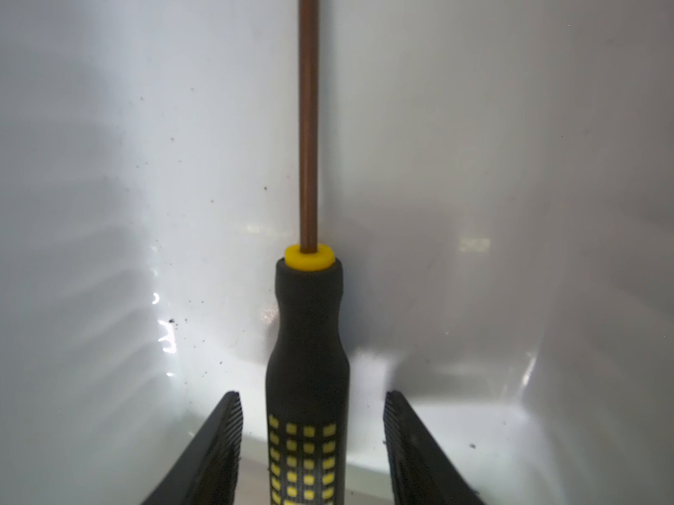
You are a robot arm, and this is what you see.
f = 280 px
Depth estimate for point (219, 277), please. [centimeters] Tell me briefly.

Close to 9.8 cm.

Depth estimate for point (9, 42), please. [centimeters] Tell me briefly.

Close to 6.0 cm.

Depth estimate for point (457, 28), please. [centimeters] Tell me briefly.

Close to 6.5 cm.

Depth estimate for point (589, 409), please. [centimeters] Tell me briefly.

Close to 8.3 cm.

